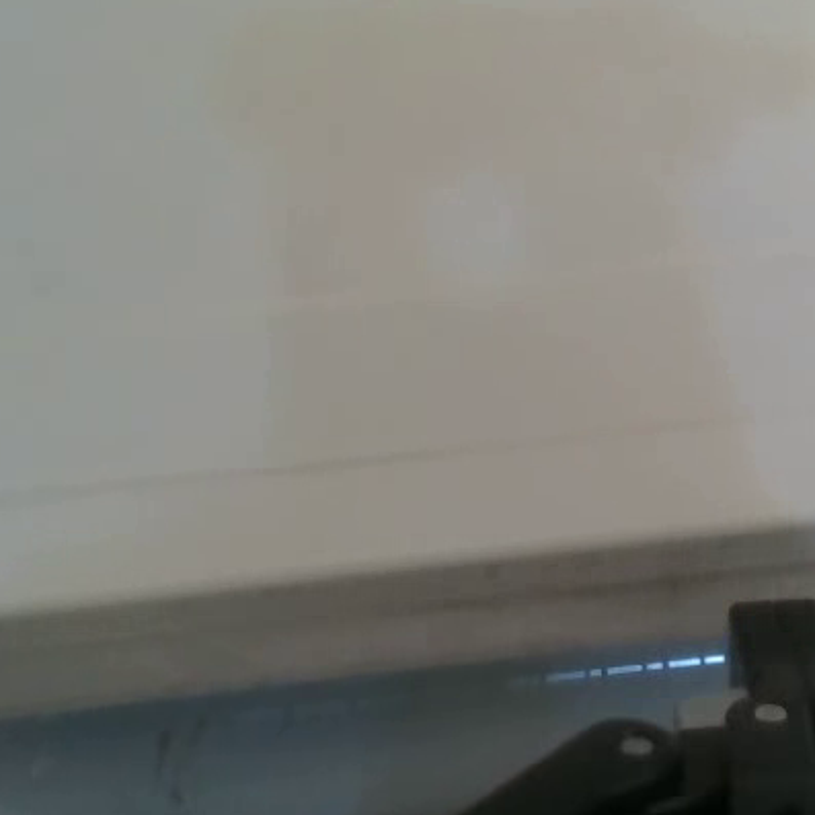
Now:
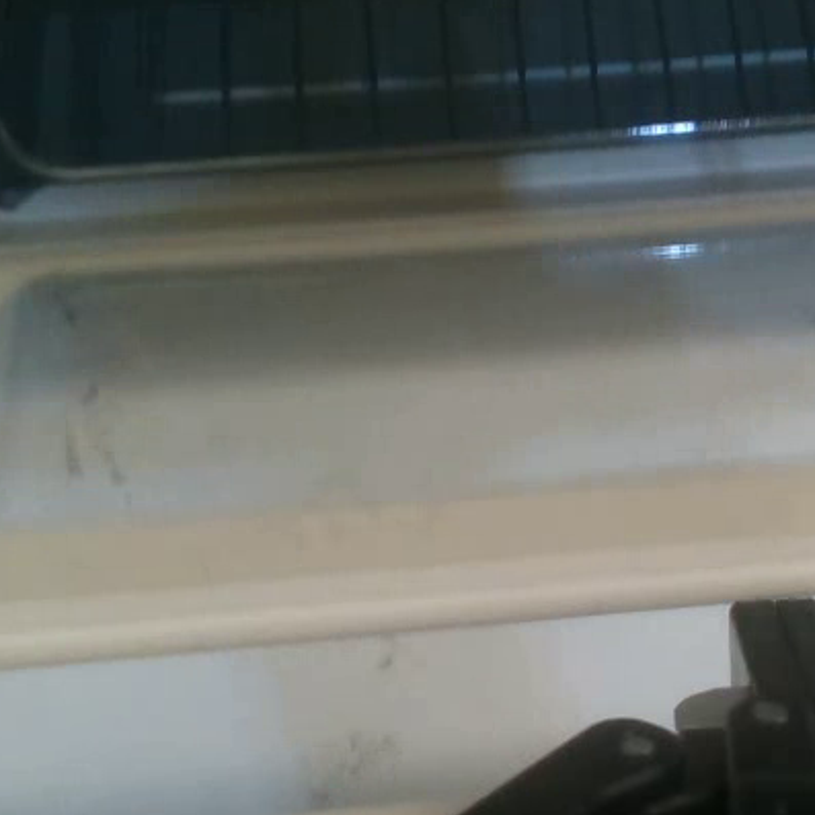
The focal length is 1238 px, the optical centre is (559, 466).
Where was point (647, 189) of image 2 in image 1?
hidden
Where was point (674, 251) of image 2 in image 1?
out of view
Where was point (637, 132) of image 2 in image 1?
hidden
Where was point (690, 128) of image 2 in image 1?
hidden
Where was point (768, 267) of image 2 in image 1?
out of view
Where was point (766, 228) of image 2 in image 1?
out of view
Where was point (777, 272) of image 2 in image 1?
out of view
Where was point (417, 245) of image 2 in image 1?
out of view
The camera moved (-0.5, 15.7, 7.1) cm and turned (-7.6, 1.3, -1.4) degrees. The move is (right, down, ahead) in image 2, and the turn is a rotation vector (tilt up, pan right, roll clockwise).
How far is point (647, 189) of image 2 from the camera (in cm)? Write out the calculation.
Same point in image 1: hidden, so can't triangulate
Depth by eye ≈ 40.8 cm
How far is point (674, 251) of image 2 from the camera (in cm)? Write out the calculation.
Same point in image 1: out of view, so can't triangulate
Depth by eye ≈ 42.9 cm
